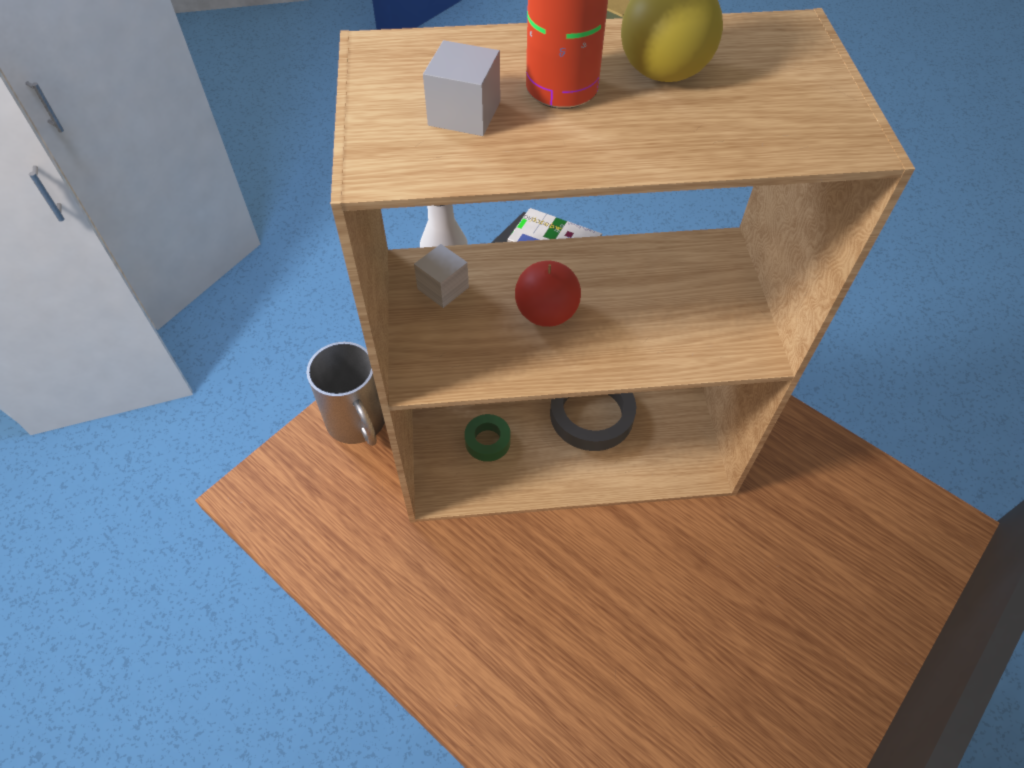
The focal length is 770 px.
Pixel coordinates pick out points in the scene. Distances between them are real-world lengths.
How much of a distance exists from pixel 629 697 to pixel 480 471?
30.4cm

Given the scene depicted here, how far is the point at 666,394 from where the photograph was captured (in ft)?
3.29

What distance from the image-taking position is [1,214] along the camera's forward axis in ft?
4.58

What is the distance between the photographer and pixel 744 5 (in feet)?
9.82

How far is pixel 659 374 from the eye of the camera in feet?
2.37

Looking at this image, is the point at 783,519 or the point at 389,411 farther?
the point at 783,519

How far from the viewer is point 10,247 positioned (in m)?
1.46

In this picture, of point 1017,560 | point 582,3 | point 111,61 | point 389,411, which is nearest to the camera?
point 582,3

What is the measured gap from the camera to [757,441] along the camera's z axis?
0.83 metres

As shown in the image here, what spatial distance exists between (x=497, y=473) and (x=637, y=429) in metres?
0.19

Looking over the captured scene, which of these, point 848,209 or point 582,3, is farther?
point 848,209

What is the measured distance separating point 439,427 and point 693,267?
1.222ft

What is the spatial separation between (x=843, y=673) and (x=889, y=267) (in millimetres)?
1711

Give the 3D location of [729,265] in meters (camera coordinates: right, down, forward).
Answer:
(0.226, -0.123, 0.801)

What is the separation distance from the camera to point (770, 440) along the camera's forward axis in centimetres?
97.2

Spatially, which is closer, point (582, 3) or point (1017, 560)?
point (582, 3)

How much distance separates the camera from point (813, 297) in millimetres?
670

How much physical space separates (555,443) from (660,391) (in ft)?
0.52

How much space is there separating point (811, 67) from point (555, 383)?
13.02 inches

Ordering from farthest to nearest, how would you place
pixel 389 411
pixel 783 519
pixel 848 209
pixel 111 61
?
pixel 111 61 → pixel 783 519 → pixel 389 411 → pixel 848 209

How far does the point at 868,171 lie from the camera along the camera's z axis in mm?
520

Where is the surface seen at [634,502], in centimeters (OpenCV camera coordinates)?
(14.6, 14.1, 91.9)

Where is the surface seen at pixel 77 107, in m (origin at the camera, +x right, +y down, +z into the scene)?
(-0.894, -0.569, 1.588)
